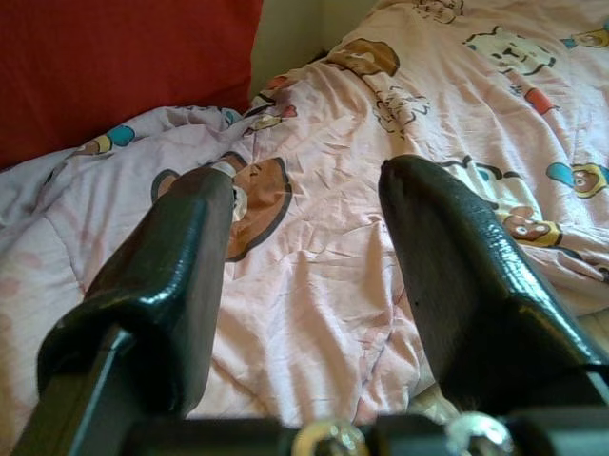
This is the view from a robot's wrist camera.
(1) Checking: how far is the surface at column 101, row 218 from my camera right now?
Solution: Approx. 439 millimeters.
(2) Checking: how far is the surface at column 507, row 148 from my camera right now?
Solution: Approx. 593 millimeters.
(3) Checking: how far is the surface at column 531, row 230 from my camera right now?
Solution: Approx. 451 millimeters.
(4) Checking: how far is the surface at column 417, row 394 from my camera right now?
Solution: Approx. 361 millimeters.
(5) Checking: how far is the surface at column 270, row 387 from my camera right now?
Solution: Approx. 327 millimeters.
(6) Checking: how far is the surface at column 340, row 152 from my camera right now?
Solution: Approx. 587 millimeters.
